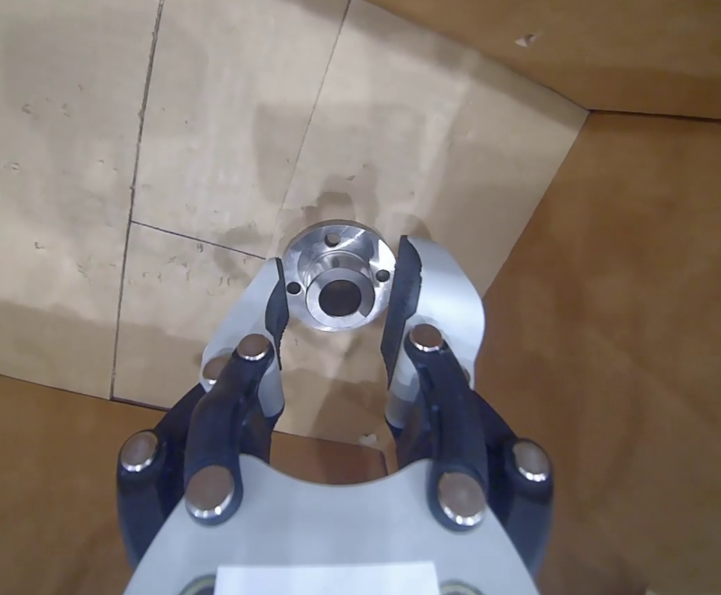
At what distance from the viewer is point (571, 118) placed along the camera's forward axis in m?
0.139

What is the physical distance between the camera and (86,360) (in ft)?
0.545

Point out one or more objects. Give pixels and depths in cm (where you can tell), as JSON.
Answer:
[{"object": "box floor", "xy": [50, 120], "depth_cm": 11.1}, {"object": "round metal flange", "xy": [339, 284]}]

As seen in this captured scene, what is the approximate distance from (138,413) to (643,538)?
222mm

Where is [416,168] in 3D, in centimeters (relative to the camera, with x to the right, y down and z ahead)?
(2.3, -5.5, 14.1)

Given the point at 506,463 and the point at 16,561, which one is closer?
the point at 506,463

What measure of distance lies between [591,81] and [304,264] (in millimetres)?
122

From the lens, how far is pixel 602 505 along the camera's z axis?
0.104 m

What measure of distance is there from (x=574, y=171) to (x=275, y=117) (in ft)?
0.425

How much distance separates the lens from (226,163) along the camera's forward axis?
0.127 m

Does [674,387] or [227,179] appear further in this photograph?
[227,179]

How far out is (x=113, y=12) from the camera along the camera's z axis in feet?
0.317

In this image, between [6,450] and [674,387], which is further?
[6,450]

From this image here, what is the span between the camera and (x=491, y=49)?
0.112 meters

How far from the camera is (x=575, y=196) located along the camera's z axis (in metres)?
0.139

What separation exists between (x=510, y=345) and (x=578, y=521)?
6.8 cm

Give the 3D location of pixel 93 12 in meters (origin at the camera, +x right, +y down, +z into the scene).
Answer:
(-0.093, -0.099, 0.095)

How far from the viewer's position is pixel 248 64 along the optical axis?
0.364 ft
